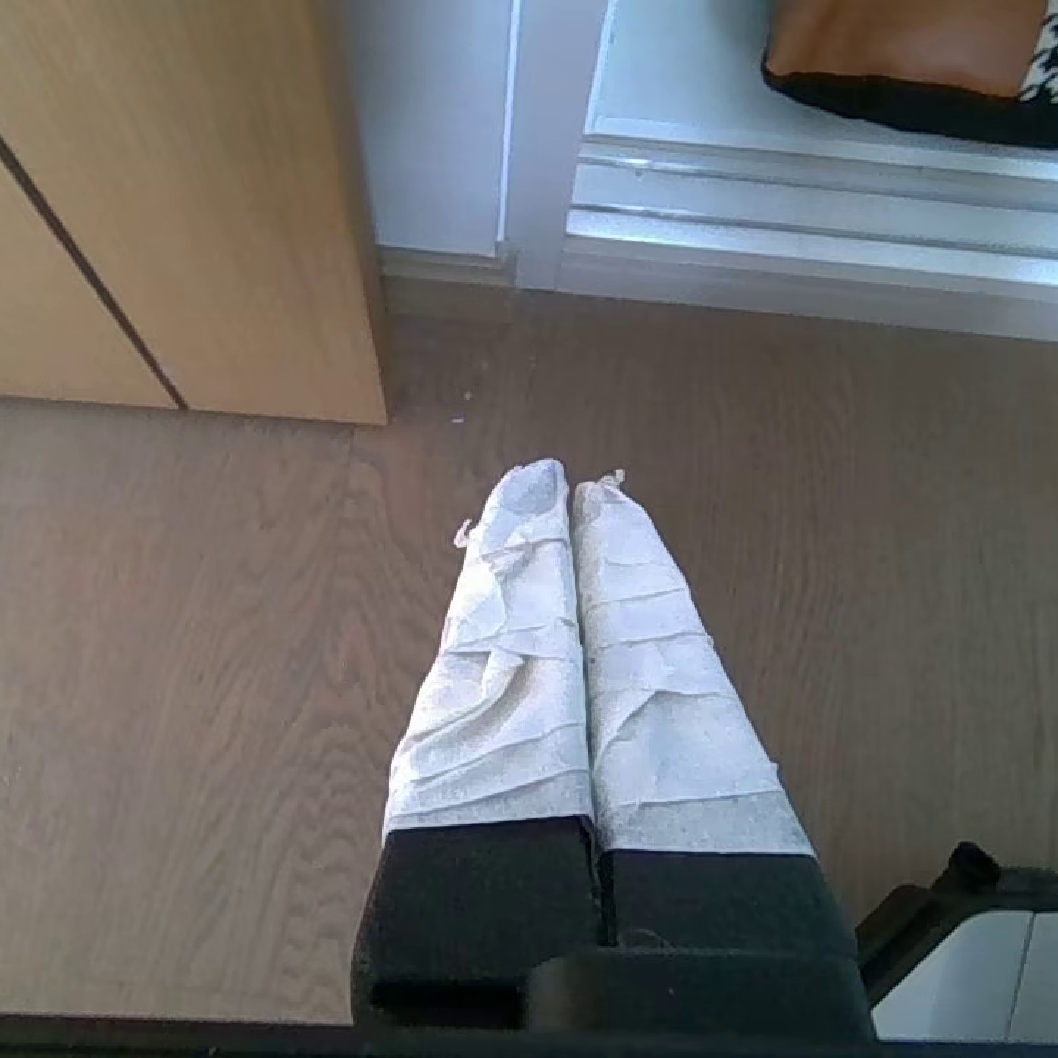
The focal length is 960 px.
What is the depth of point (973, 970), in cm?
42.4
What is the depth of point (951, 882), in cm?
50.2
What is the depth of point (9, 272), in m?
0.552
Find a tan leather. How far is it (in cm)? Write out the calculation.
Position in the image: (901, 53)
Opposite edges: (769, 48), (1035, 48)
Size in pixels = 1035 - 769 = 266 px
Physical size: about 18.4 cm
Distance = focal length * physical size / size in pixels = 960 * 18.4 / 266 = 66.4 cm
